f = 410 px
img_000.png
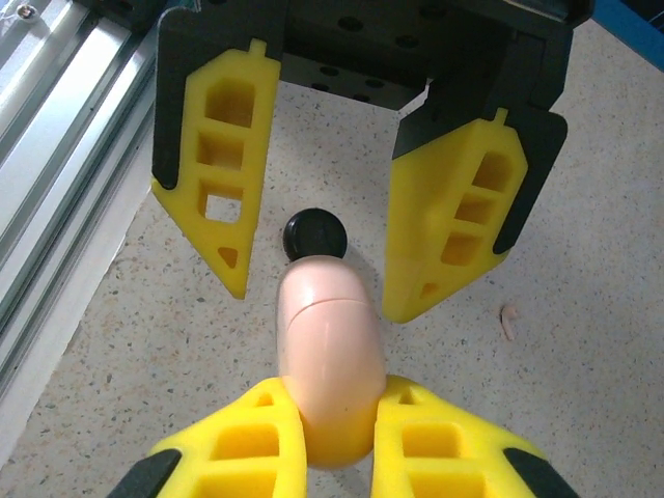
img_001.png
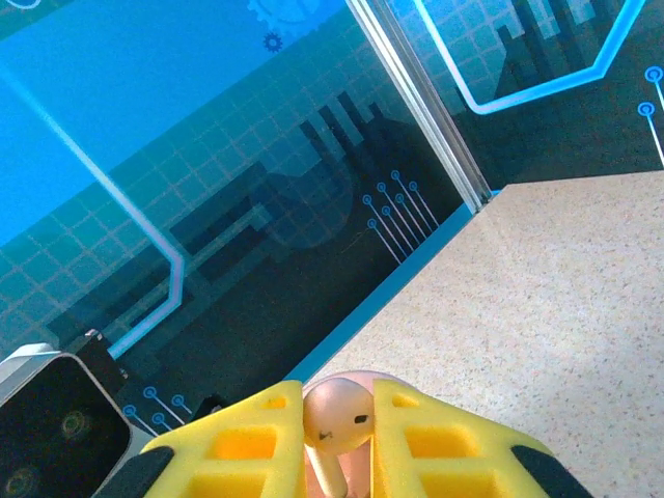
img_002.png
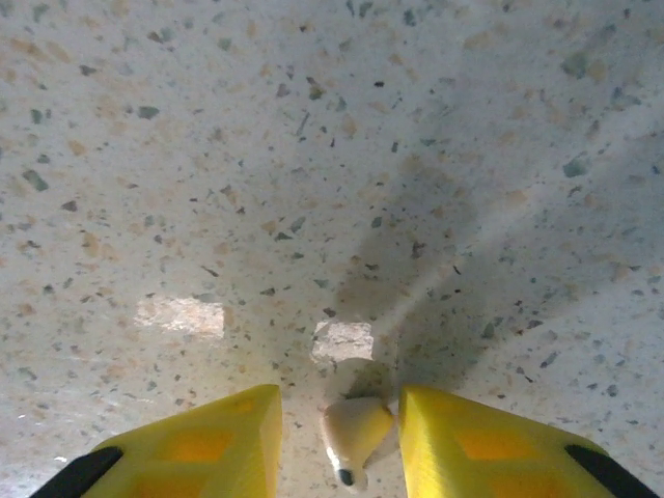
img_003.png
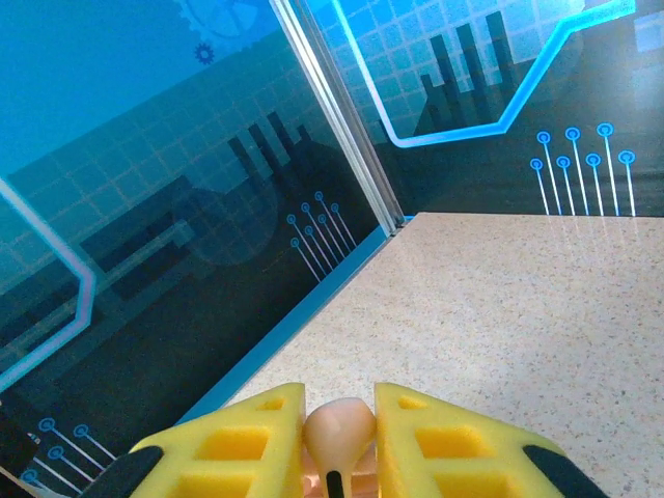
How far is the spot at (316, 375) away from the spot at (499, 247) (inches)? approximately 12.9 inches
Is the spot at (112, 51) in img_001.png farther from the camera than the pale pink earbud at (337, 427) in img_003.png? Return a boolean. true
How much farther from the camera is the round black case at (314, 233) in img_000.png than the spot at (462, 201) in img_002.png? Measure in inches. 8.8 inches
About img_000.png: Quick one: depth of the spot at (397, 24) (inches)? approximately 4.1 inches
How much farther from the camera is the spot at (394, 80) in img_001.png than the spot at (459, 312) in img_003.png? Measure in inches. 7.6 inches
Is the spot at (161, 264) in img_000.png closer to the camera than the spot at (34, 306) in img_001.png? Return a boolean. true
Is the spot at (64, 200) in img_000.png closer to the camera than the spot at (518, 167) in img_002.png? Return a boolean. false
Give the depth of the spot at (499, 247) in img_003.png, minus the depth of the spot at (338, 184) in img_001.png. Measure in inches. -3.9 inches
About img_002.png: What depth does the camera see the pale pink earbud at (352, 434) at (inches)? approximately 3.5 inches
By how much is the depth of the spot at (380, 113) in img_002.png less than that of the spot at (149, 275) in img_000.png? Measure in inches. 7.9 inches
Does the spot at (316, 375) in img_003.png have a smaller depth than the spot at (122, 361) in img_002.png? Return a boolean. false
